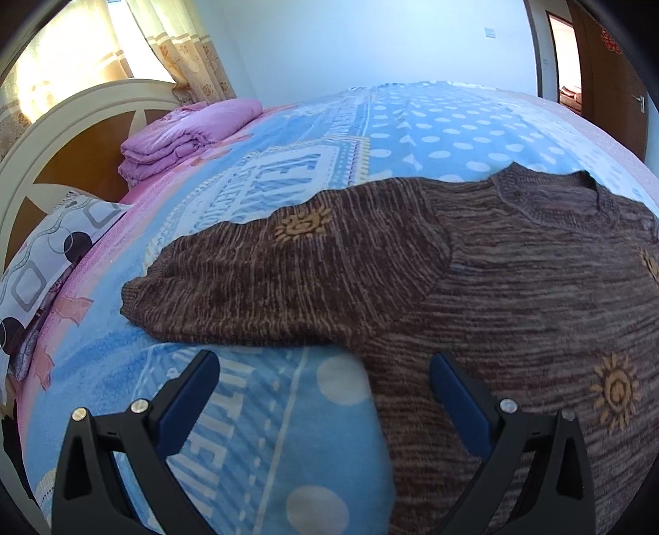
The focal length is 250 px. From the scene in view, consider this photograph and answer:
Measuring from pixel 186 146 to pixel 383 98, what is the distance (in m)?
0.643

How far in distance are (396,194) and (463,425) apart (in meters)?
0.201

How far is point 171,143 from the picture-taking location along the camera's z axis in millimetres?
661

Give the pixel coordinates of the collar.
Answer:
(552,194)

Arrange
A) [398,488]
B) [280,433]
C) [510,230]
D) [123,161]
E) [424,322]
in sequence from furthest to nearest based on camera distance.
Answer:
[123,161] > [510,230] > [424,322] > [280,433] > [398,488]

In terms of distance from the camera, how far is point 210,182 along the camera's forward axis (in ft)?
1.327

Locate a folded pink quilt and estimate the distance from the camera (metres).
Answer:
(185, 136), 0.648 metres

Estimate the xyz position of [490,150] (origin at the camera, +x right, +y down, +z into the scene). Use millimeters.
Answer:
(241, -185, 265)

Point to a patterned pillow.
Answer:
(50, 264)

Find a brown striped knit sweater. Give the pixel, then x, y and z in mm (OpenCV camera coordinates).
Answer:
[515,288], at (126, 5, 129)

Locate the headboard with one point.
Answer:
(62,136)

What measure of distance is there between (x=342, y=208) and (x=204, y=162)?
0.492 metres

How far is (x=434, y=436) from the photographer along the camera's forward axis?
0.089m

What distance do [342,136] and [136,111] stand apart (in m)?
1.063

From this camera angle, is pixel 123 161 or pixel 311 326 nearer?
pixel 311 326

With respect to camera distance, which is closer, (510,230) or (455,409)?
(455,409)

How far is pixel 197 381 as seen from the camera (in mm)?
84

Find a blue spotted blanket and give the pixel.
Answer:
(247, 432)

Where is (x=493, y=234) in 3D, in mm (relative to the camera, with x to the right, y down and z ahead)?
(135, -36, 162)

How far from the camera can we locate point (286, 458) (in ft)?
0.334

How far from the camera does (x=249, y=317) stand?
0.537ft

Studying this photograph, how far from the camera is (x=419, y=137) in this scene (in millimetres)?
330

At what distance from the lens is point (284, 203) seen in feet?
0.888
